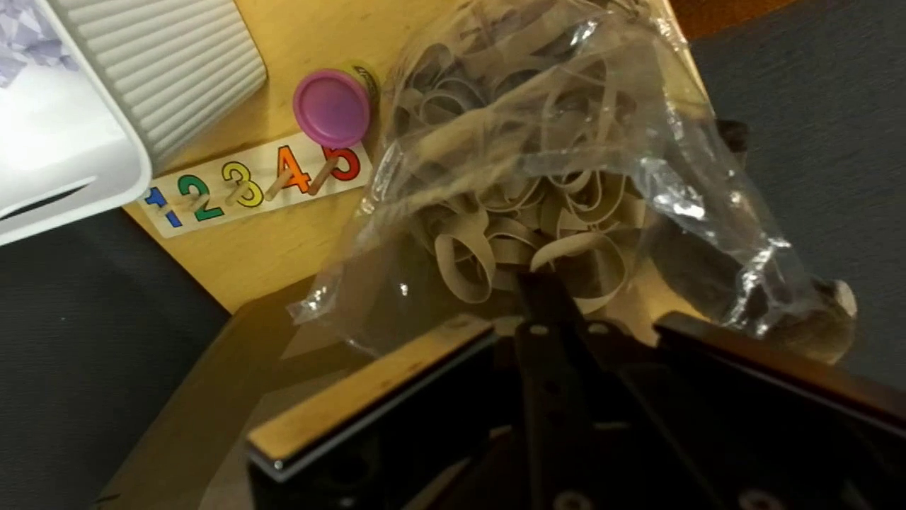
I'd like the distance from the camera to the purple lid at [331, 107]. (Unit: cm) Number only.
33.4
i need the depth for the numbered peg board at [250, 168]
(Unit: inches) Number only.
16.4
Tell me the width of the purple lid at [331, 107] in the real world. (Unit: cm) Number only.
5.2
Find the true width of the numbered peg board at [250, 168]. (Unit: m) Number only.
0.054
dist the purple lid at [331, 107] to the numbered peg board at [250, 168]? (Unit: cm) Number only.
12.1
